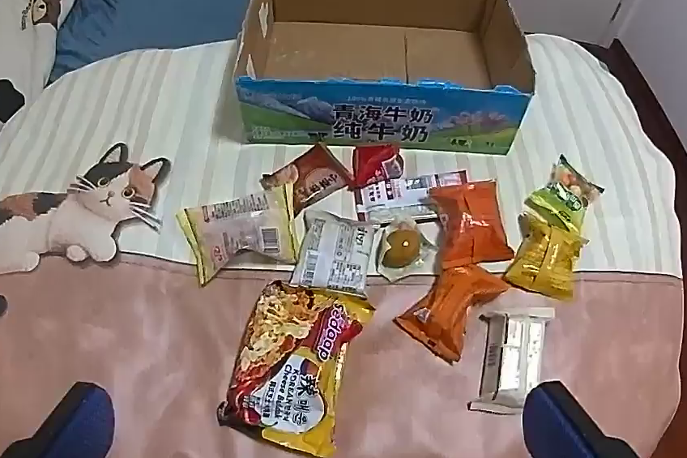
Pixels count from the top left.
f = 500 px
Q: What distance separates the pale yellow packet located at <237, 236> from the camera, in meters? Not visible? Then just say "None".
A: 0.458
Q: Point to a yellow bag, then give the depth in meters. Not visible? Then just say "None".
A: <545, 260>, 0.433 metres
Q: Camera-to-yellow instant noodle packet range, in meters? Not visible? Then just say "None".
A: 0.403
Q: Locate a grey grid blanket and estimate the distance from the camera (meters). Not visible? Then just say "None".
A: None
